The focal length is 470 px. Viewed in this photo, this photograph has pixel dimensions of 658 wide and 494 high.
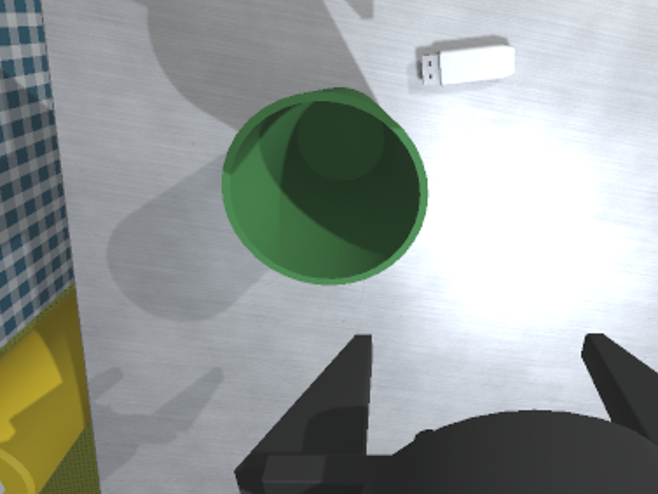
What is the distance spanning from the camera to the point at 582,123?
0.237 metres

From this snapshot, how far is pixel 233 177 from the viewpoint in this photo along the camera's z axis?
177 mm

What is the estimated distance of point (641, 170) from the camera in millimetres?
245

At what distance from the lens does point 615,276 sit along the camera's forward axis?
277 millimetres

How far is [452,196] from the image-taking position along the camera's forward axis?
0.866ft

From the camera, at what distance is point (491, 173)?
0.838 feet

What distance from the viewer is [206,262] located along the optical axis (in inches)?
11.76
